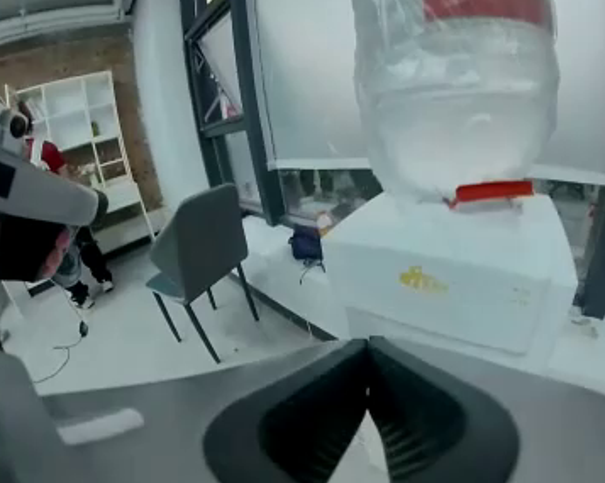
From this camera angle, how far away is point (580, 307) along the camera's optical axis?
1.855 ft

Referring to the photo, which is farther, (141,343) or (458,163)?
(141,343)

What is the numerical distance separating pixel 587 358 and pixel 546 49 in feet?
2.71

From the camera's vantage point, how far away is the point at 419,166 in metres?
0.27

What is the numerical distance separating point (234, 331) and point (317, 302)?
625 millimetres

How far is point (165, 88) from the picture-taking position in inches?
75.34

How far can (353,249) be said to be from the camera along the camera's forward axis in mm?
309

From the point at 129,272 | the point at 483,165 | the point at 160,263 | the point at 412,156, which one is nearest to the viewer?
the point at 483,165

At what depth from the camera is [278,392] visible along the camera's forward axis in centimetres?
7.2

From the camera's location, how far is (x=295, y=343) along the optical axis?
130.6cm

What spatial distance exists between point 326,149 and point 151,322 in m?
1.59

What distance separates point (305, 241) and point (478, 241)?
1.03 metres

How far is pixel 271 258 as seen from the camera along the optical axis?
133.5 centimetres

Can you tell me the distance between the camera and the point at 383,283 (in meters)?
0.30

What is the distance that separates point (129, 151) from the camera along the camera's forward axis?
2.75m

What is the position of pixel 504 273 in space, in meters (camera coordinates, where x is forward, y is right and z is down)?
(0.194, 0.184, 0.035)

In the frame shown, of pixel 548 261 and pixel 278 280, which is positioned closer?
pixel 548 261

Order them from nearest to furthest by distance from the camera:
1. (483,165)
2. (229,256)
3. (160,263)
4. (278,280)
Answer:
(483,165) → (160,263) → (229,256) → (278,280)

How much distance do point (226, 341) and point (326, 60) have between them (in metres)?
1.51

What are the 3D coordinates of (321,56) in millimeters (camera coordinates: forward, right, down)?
(1004, 51, -832)

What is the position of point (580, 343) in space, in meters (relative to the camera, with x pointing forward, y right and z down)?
(0.471, 0.788, 0.338)

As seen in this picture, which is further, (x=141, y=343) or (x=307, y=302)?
(x=141, y=343)

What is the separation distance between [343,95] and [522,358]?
111.4 cm
